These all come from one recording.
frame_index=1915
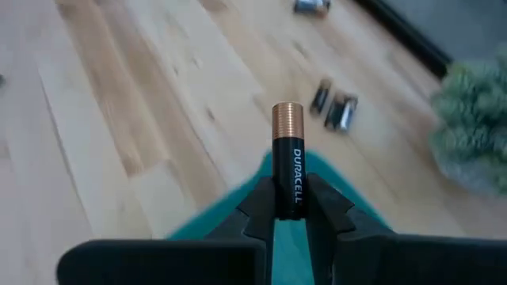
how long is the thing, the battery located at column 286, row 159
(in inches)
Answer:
1.9 in
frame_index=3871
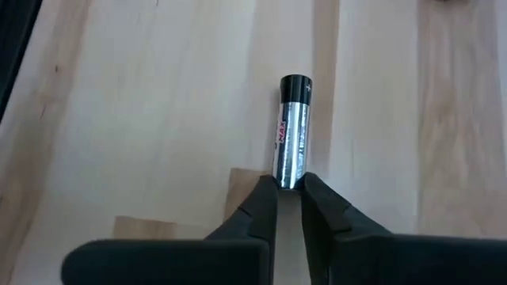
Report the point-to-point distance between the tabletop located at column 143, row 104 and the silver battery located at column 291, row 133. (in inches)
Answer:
2.5 in
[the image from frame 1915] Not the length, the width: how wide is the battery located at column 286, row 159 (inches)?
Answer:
0.5 in
